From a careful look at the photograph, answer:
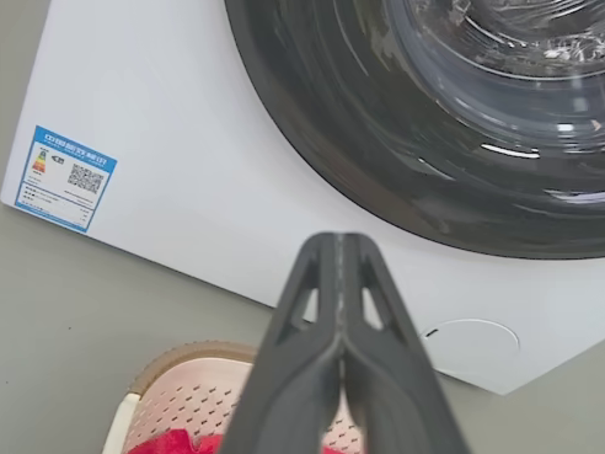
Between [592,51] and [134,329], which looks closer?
[592,51]

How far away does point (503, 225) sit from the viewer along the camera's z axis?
490 mm

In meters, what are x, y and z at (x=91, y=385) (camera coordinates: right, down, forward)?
(-0.184, 0.138, 0.552)

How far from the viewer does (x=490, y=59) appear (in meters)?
0.44

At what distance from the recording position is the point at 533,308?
0.62 metres

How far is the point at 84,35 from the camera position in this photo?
1.404 feet

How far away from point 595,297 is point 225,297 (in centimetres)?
38.5

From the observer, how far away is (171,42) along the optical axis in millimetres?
423

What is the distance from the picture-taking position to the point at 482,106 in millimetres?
445

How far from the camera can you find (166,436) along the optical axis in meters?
0.51

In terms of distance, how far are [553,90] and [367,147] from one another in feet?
0.51

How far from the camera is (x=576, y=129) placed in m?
0.45

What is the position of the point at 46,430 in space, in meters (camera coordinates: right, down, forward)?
(-0.208, 0.164, 0.517)

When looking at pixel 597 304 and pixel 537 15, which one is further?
pixel 597 304

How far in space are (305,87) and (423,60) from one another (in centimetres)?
8.9

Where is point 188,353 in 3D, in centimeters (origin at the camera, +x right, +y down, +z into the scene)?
(-7.9, 8.8, 43.7)

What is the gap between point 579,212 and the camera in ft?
1.55

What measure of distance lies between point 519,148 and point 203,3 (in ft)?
0.86

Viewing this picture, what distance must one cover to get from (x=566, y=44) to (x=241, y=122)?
0.853ft

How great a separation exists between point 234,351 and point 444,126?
0.23 metres
